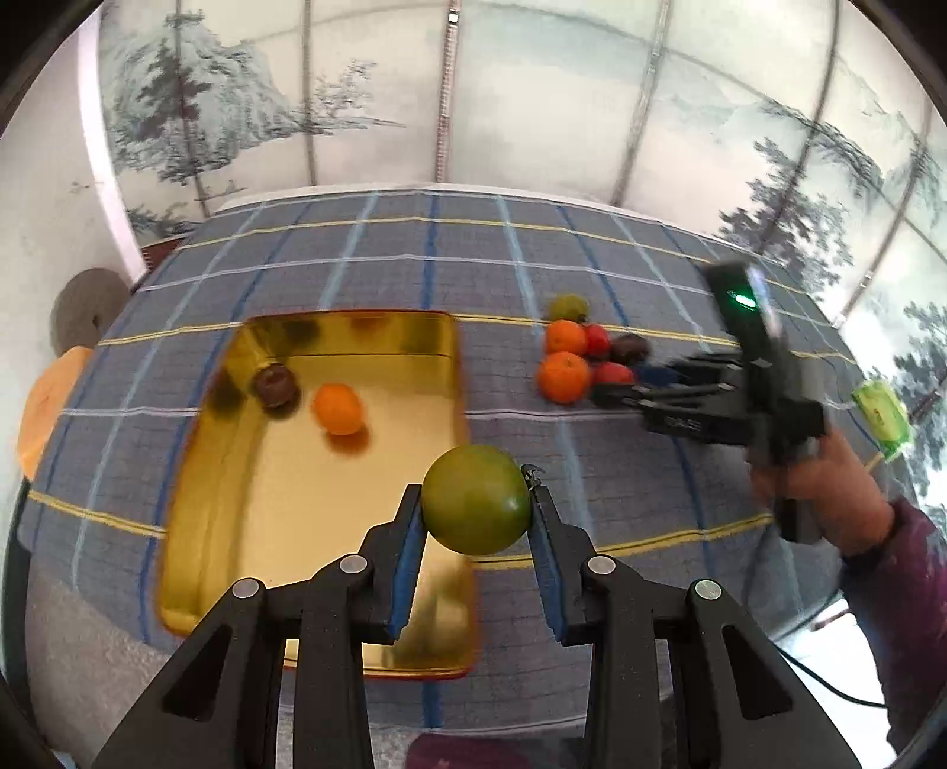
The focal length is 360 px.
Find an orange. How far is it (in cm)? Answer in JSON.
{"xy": [563, 377], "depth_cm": 26.4}
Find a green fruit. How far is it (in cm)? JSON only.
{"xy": [474, 497], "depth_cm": 10.9}
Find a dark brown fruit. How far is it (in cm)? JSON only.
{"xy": [629, 351], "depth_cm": 29.7}
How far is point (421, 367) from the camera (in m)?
0.291
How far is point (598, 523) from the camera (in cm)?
22.4
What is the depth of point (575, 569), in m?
0.080
